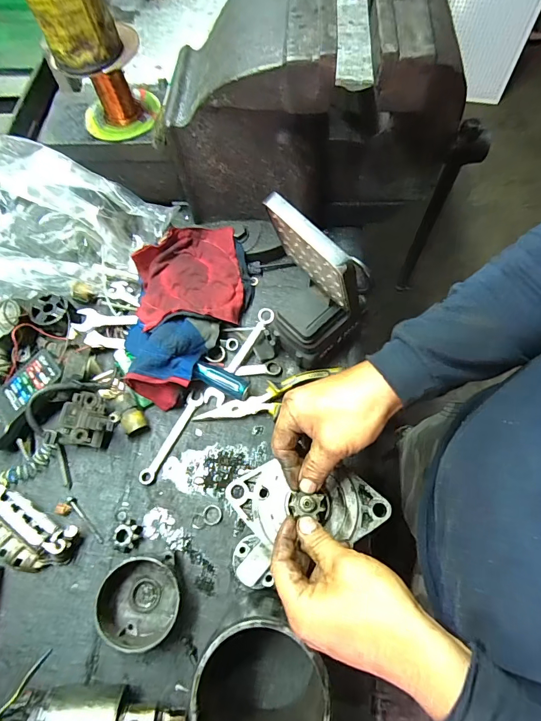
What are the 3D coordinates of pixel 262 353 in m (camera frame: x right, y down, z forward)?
(-0.011, -0.009, 0.518)

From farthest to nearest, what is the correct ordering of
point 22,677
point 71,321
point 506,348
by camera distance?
point 71,321 > point 22,677 > point 506,348

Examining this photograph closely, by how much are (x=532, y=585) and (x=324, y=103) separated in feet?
1.373

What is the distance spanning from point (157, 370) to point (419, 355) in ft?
0.980

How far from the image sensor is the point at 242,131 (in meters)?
0.433

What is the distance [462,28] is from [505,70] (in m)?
0.299

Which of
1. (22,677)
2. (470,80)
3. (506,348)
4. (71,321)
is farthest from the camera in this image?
(470,80)

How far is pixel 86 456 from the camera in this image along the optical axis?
1.568 feet

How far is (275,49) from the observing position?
357 mm

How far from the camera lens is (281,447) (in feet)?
1.161

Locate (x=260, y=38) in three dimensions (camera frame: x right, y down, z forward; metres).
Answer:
(-0.010, -0.307, 0.368)

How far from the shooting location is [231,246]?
21.70 inches

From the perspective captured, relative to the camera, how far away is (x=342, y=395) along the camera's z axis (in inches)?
12.90

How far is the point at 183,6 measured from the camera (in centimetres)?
80.2

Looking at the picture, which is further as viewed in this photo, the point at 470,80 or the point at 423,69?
the point at 470,80

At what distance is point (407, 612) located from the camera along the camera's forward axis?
26.9 centimetres

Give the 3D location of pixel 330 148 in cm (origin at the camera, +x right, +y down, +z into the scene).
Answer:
(7.2, -25.7, 46.9)

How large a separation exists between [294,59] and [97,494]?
0.497m

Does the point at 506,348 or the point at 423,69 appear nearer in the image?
the point at 506,348

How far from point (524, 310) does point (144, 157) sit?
468 mm

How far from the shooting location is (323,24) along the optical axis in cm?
35.2

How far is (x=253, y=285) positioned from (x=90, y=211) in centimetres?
23.7
